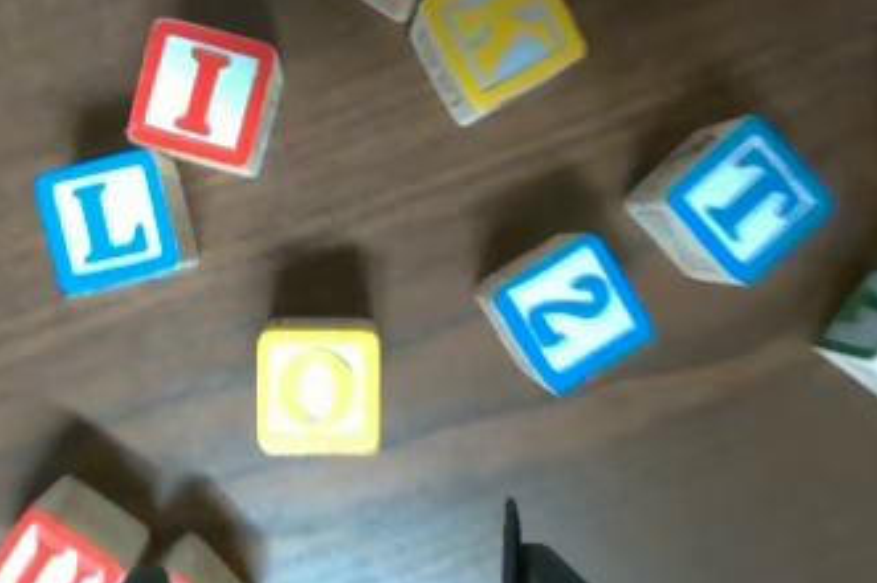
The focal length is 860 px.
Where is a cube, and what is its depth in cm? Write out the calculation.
Location: (729, 205)
Opposite edges: (671, 259), (790, 150)
Size in pixels = √((790 − 671)² + (259 − 150)²) = 161 px
True size ≈ 3.8 cm
Distance from the camera = focal length × true size ÷ size in pixels = 860 × 3.8 ÷ 161 = 20.3 cm
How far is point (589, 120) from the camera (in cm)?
23.1
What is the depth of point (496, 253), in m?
0.235
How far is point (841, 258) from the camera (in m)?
0.234
